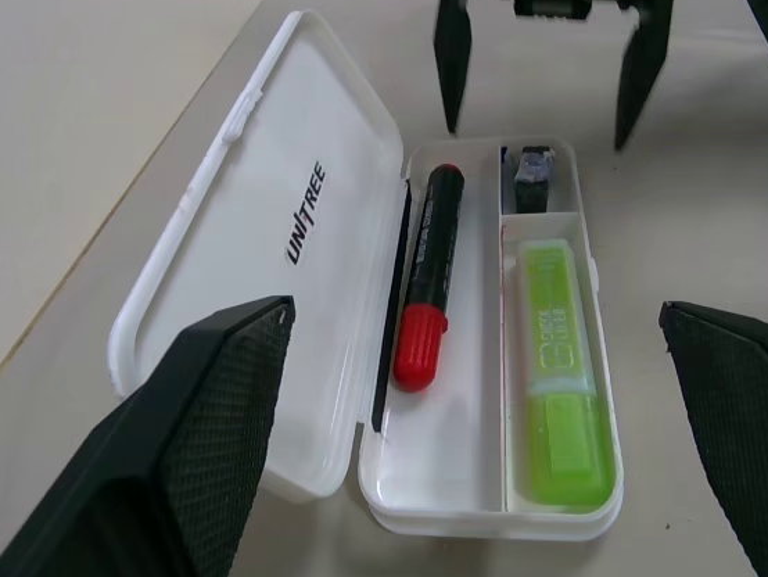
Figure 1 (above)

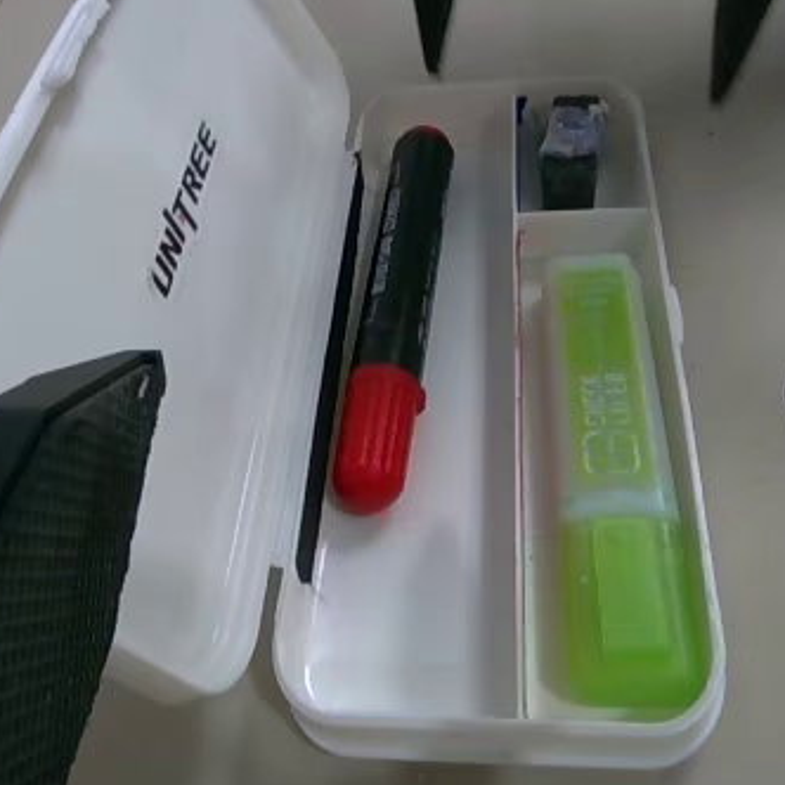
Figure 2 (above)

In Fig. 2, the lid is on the left.
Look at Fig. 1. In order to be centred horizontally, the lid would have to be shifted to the right.
